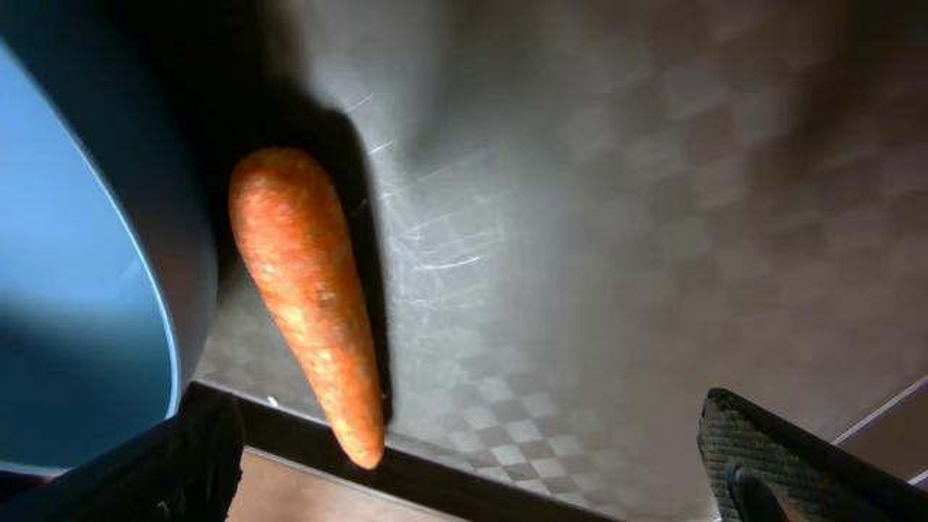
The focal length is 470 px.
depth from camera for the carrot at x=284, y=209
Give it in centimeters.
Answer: Its depth is about 11.4 centimeters.
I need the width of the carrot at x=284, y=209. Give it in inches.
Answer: 1.0 inches
